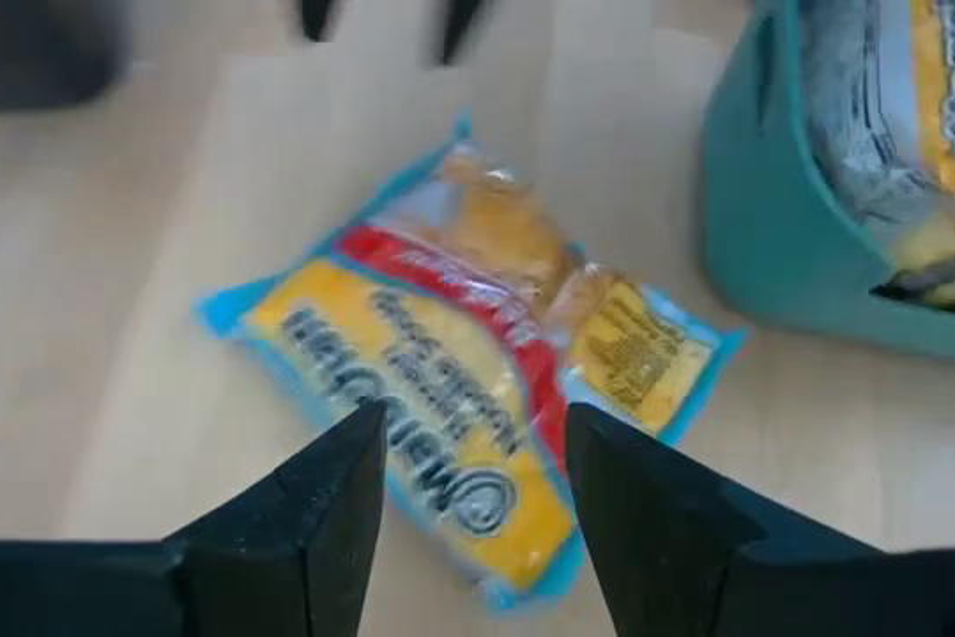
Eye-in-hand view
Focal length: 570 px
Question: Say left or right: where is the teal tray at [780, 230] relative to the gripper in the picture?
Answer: right

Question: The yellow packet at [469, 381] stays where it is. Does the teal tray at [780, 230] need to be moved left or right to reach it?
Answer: left

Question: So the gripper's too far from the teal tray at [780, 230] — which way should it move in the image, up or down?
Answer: up

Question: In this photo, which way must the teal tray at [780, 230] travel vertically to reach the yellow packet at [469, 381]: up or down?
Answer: down

